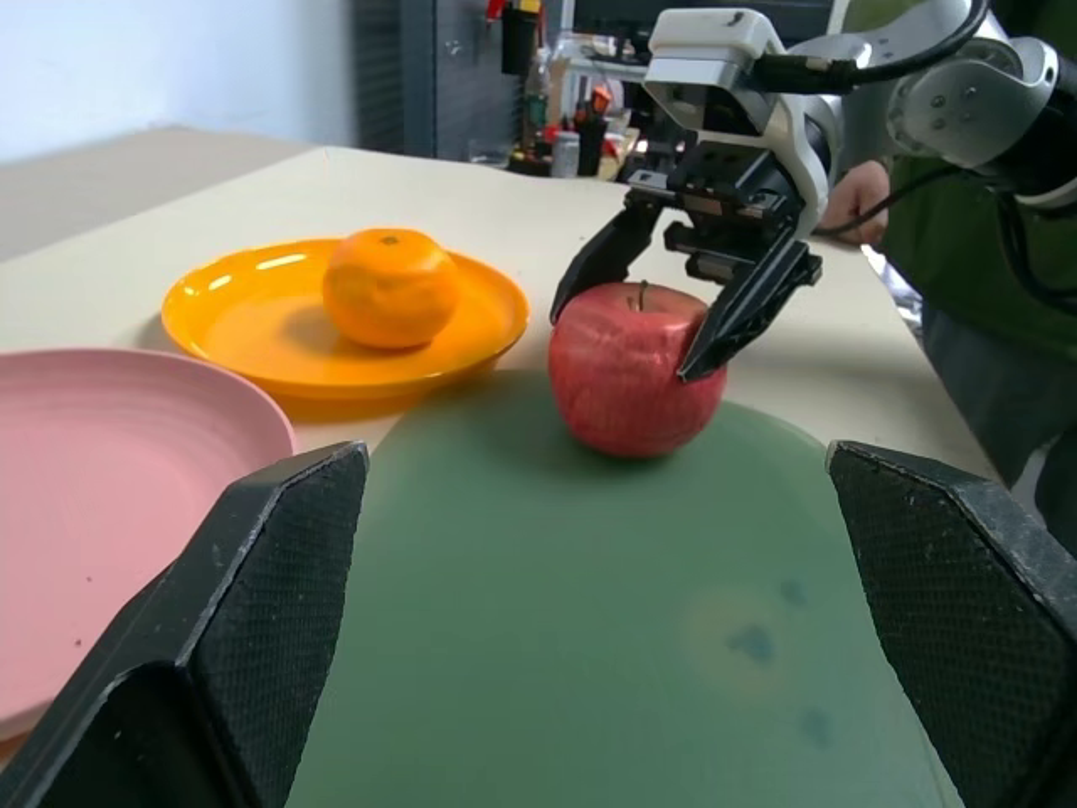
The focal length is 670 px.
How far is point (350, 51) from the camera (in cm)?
119.4
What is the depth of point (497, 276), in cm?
42.2
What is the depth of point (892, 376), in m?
0.401
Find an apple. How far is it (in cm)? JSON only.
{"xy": [623, 335], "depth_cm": 27.0}
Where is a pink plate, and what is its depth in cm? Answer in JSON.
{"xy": [122, 441], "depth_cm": 27.5}
